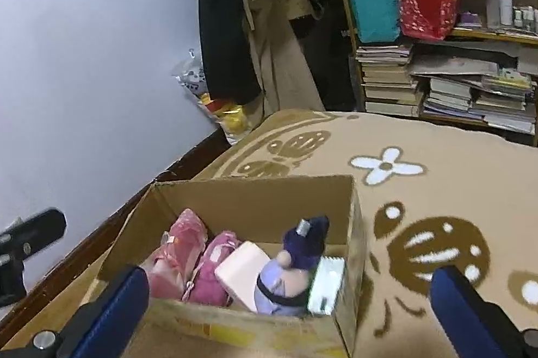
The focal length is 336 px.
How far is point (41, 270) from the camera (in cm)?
96.8
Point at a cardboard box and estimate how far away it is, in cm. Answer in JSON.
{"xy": [353, 240], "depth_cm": 27.5}
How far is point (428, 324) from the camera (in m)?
0.28
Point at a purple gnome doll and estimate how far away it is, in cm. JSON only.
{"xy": [296, 262], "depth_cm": 26.2}
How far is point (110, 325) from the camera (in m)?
0.08
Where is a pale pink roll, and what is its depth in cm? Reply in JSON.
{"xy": [242, 275], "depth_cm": 30.8}
